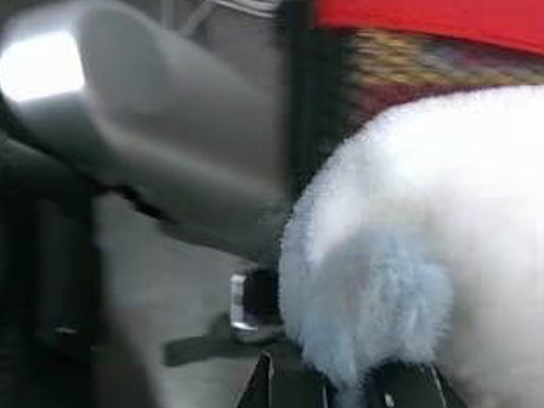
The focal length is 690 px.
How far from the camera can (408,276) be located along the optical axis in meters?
0.082

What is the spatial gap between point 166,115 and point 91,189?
0.185ft

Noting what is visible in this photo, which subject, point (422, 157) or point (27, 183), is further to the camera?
point (27, 183)

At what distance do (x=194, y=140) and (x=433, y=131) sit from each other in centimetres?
28.8

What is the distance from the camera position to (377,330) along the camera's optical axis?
0.080 metres

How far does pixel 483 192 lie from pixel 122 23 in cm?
28.8

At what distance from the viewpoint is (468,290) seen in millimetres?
86

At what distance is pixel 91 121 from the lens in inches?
12.80

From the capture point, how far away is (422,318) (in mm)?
82

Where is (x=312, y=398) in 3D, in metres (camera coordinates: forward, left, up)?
(0.074, -0.005, -0.021)

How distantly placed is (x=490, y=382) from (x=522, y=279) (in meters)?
0.014

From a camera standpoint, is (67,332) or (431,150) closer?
(431,150)

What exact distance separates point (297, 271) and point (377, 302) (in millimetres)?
16

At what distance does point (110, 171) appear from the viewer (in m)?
0.353

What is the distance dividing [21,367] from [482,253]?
0.216 metres

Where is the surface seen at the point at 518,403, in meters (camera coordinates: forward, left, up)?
(0.086, -0.031, -0.025)

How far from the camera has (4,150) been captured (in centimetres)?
29.3

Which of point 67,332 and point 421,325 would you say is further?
point 67,332

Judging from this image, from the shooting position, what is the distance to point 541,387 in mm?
86

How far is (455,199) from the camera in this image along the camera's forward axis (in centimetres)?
9.0

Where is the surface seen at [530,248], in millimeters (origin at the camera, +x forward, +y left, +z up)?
(87, -32, -6)
